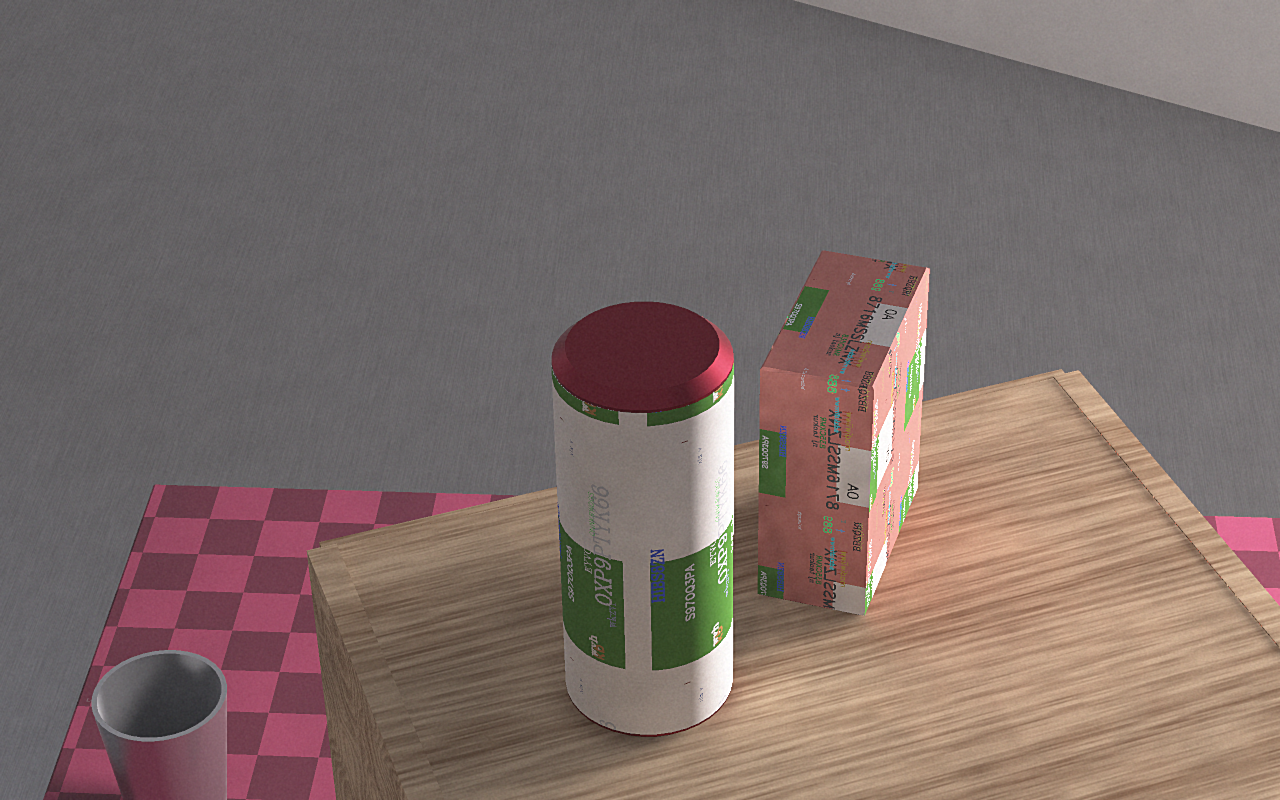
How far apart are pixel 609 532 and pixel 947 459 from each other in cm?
20.2

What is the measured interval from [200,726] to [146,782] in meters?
0.049

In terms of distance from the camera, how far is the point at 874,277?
0.872 m

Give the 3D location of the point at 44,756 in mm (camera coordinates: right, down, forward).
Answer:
(-648, 388, 2901)

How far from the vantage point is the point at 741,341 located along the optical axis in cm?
351.2

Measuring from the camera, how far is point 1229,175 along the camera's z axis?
3825 mm

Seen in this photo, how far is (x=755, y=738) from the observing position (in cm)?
83.2

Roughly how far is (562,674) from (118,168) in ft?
10.348

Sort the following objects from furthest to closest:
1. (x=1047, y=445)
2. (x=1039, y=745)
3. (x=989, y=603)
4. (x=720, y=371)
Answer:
(x=1047, y=445), (x=989, y=603), (x=1039, y=745), (x=720, y=371)

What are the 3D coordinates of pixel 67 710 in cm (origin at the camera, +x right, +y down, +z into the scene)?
(-63.5, 34.5, 295.9)

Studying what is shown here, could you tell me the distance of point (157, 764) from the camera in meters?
1.483

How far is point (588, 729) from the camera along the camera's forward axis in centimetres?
83.7

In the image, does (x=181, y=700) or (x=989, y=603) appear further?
(x=181, y=700)

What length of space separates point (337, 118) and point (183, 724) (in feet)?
8.300

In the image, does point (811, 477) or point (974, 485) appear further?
point (974, 485)

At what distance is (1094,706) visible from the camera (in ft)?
2.760

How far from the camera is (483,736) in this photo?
0.835 m

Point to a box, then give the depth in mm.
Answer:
[840, 430], 836 mm
